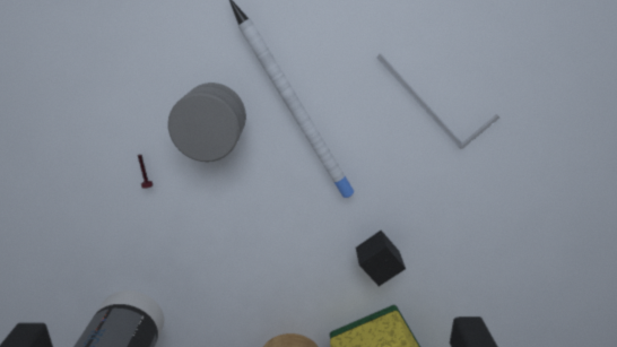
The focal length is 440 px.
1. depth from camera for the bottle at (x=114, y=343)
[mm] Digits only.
271
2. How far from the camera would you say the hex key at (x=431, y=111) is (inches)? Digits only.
10
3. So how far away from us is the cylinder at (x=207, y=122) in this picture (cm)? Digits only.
24
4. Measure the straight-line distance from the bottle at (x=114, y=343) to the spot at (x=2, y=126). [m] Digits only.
0.15
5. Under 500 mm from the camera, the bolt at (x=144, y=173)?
Yes
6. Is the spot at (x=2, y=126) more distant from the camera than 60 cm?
No
